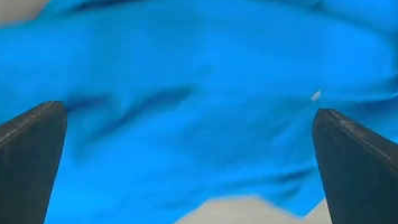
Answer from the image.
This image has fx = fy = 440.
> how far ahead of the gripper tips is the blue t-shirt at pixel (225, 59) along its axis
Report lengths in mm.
108
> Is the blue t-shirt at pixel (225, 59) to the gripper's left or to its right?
right
